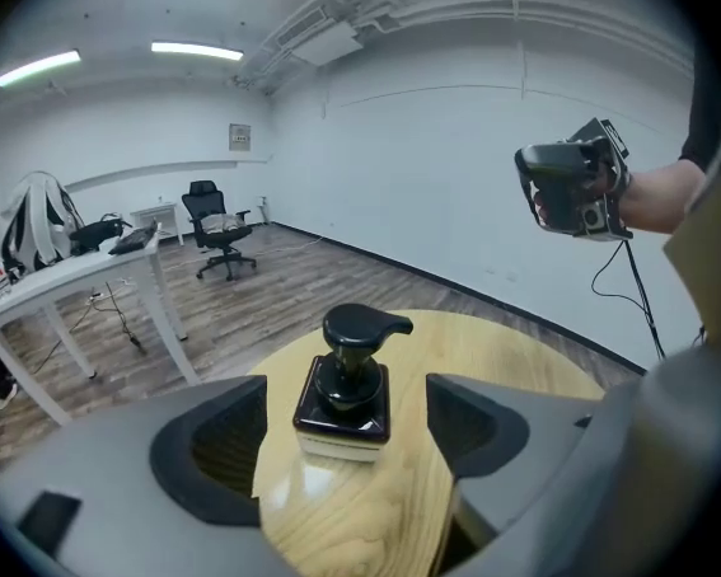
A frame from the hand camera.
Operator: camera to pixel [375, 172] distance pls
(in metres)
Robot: 2.30 m
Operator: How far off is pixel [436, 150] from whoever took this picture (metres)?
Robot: 1.77 m
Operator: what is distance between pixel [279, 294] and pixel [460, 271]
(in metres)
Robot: 1.99 m
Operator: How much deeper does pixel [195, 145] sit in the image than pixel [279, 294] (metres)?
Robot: 0.65 m
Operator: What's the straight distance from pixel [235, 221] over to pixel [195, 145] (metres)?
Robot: 2.61 m
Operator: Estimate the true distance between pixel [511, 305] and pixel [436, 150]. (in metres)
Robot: 1.90 m
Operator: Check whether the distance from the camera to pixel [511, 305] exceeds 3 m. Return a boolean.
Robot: false
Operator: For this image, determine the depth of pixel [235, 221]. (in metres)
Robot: 1.89 m
